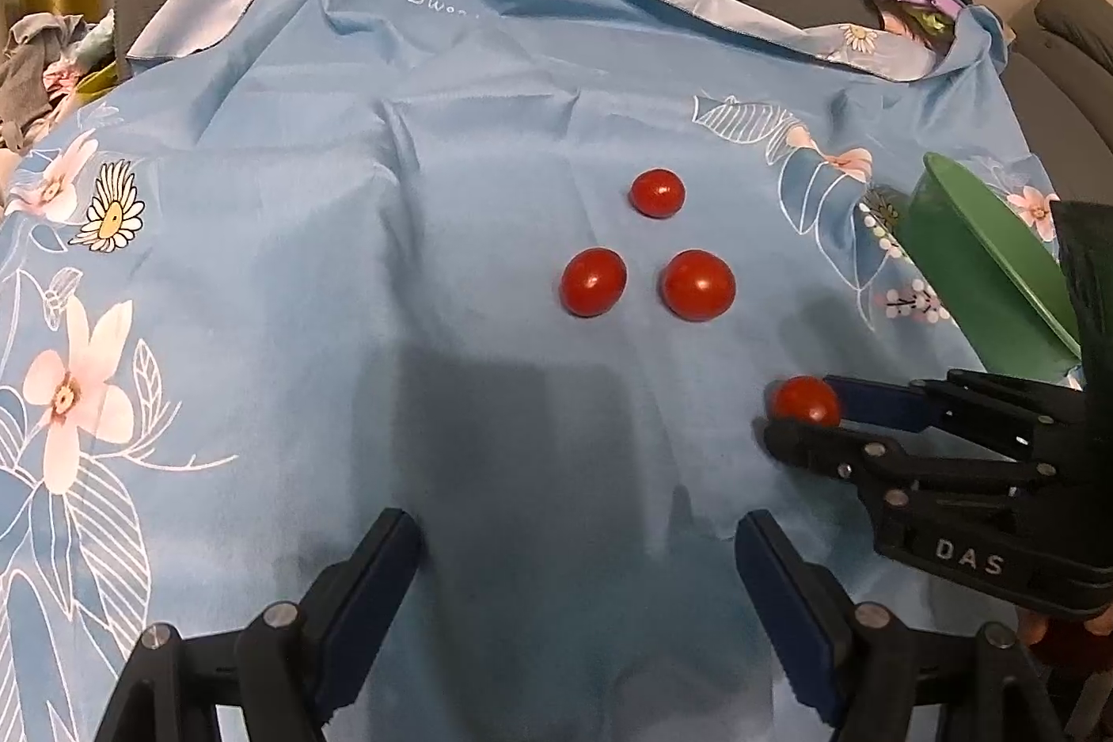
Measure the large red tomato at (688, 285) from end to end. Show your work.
True size: about 3.3 cm
Edges: (660, 285), (735, 285)
Apparent size = 735 - 660 = 75 px
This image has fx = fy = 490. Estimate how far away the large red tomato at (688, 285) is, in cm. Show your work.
Depth = focal length * true size / apparent size = 490 * 3.3 / 75 = 21.6 cm
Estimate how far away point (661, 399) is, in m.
0.186
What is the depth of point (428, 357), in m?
0.156
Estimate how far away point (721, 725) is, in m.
0.115
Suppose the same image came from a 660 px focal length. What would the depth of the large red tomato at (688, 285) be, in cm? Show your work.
Depth = focal length * true size / apparent size = 660 * 3.3 / 75 = 29.0 cm
